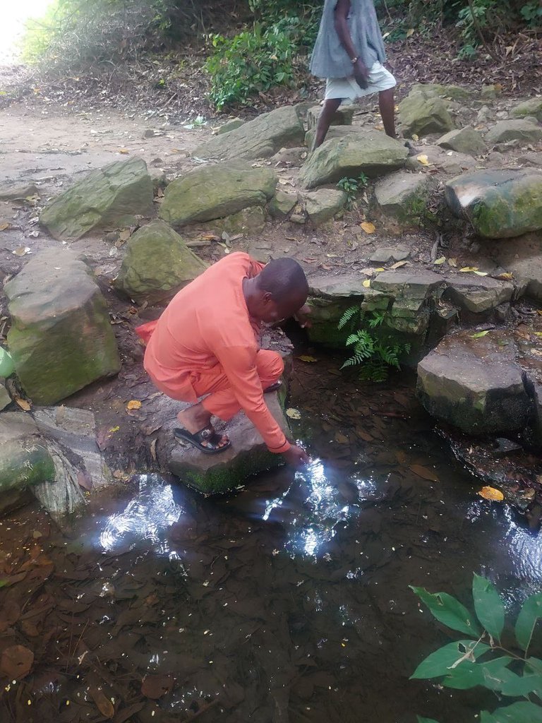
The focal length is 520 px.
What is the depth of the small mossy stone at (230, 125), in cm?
697.9
